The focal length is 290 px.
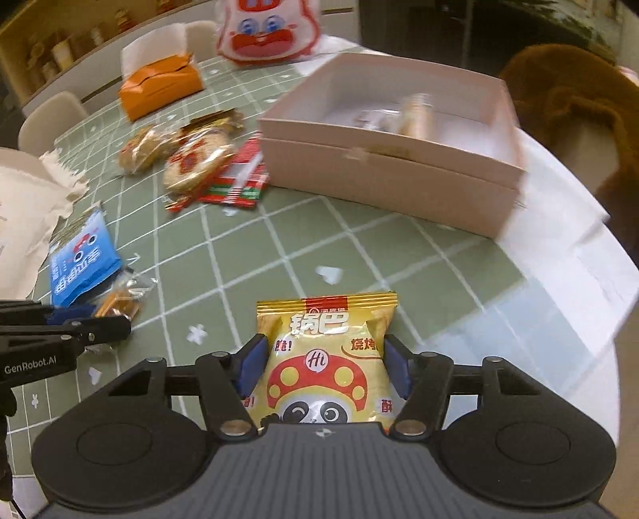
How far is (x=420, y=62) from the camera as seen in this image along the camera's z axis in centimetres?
26.7

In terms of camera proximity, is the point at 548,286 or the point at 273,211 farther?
the point at 273,211

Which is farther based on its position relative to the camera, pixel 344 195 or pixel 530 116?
pixel 530 116

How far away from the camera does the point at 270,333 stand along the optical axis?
140 mm

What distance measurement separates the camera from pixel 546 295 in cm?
17.0

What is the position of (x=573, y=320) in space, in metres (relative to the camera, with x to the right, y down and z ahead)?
(0.181, 0.036, 0.156)

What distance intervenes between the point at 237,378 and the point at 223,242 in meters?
0.15

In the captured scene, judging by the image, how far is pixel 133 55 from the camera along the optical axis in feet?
1.17

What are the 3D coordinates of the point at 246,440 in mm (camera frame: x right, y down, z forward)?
(-16, 35, 53)

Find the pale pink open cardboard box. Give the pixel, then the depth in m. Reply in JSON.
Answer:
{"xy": [391, 176], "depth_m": 0.195}

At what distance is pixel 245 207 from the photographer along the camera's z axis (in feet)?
0.80

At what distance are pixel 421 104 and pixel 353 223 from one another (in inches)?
6.28

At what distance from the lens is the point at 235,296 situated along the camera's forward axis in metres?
0.20

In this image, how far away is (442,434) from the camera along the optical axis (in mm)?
53

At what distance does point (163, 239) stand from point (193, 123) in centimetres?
16.7

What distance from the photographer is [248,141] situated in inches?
11.24

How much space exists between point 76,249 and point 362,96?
372mm

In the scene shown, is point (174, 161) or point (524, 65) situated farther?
point (524, 65)
